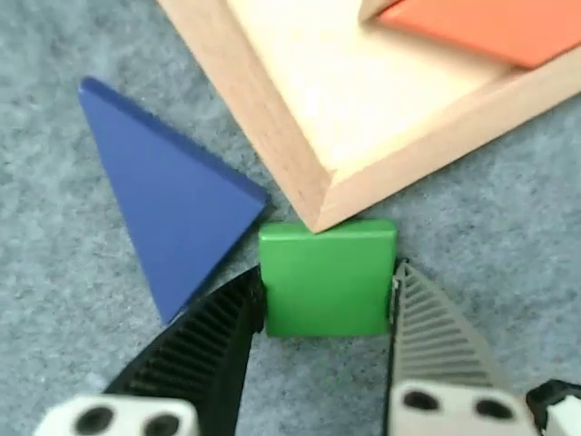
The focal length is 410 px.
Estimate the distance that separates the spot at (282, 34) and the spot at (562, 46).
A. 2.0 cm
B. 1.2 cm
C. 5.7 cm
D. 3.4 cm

C. 5.7 cm

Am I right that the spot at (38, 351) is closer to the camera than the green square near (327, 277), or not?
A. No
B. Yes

A. No

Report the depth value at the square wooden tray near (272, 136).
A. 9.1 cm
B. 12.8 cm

A. 9.1 cm

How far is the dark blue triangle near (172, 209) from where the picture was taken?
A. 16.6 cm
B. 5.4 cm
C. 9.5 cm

C. 9.5 cm

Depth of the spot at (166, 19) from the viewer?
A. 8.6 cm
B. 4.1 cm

A. 8.6 cm

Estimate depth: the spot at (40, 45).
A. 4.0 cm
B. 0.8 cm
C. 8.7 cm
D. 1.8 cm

C. 8.7 cm

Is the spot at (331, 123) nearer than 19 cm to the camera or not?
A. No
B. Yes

B. Yes

